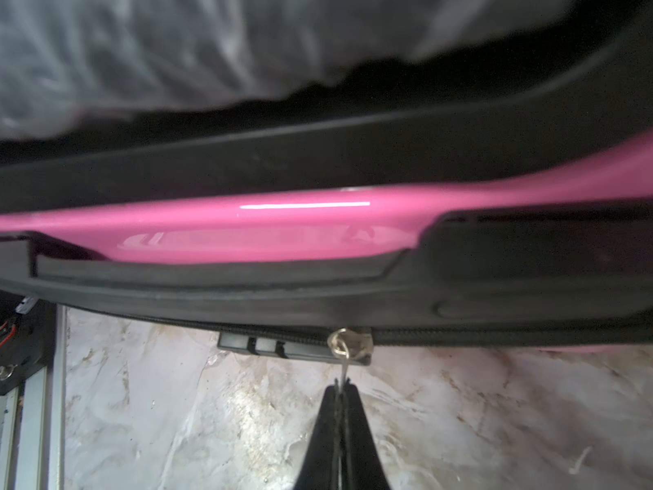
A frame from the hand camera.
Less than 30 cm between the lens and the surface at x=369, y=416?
Yes
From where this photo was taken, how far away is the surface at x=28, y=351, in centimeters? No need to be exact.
29 cm from the camera.
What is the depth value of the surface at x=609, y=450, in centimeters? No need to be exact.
Depth: 14 cm.
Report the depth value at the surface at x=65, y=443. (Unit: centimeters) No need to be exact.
24 cm from the camera.
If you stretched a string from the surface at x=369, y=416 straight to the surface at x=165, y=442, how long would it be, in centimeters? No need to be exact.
Close to 16 cm.
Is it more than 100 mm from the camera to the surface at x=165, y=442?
Yes
